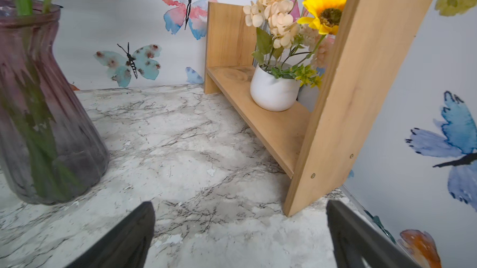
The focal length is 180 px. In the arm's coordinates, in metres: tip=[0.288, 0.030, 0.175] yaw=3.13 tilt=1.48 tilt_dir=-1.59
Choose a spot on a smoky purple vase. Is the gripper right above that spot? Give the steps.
Smoky purple vase: at (28, 107)
Spot straight below the gripper: below the picture
Offset right in the picture ~ -0.199 m
Offset up in the picture ~ 0.090 m
Picture right, in the arm's axes = (cos(yaw), sin(yaw)) = (cos(3.13), sin(3.13)) = (-1.000, 0.012)
Picture up, in the arm's axes = (-sin(yaw), cos(yaw)) = (-0.012, -1.000)
Move = offset right * picture right + offset up * picture up = -0.199 * (-1.000, 0.012) + 0.090 * (-0.012, -1.000) = (0.198, -0.092) m
New position = tip + move = (0.288, 0.030) + (0.198, -0.092) = (0.486, -0.062) m
Length of the move = sqrt(0.198**2 + (-0.092)**2) = 0.218 m
Lined up (within 0.02 m)? 0.218 >= 0.02, so no
